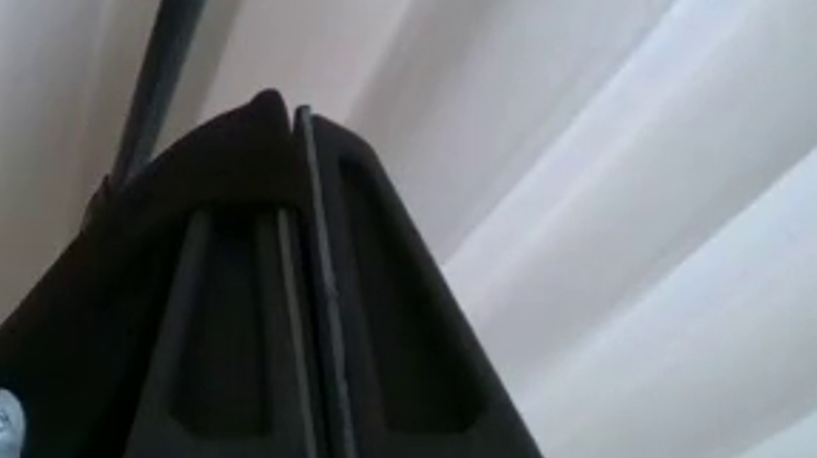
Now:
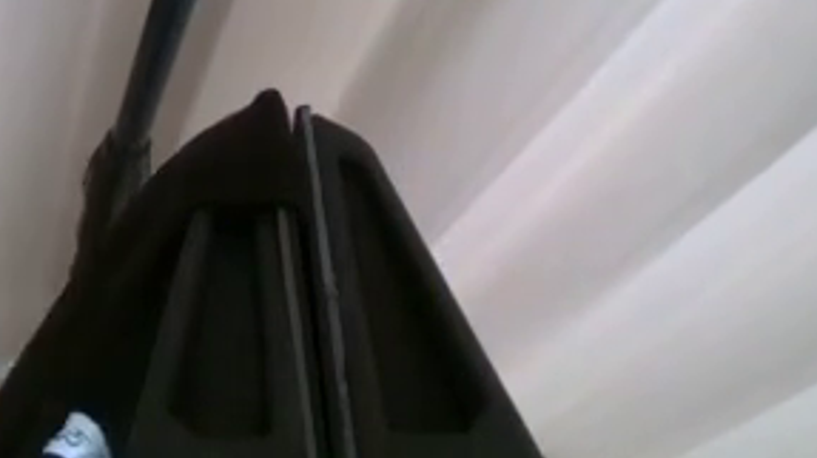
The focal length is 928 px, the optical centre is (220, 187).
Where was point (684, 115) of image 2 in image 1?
[670, 150]
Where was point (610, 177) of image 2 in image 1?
[600, 211]
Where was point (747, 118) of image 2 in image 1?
[730, 152]
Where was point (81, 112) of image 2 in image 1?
[81, 152]
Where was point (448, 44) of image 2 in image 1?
[438, 83]
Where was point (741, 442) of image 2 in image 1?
out of view
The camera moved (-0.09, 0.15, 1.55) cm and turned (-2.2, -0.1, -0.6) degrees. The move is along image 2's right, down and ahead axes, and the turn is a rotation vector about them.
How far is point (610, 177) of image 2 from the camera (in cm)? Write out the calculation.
Match in image 1: (600, 211)
Lens distortion: small
Corrected for the turn = (600, 211) rotated by (2.2, 0.1, 0.6) degrees = (602, 179)
Shift in x = 602 − 610 = -8 px, too small to triangulate
Depth ≈ 71.2 cm
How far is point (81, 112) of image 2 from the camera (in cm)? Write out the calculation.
Match in image 1: (81, 152)
Lens distortion: small
Corrected for the turn = (81, 152) rotated by (2.2, 0.1, 0.6) degrees = (83, 115)
Shift in y = 115 − 112 = 3 px, too small to triangulate
Depth ≈ 86.5 cm
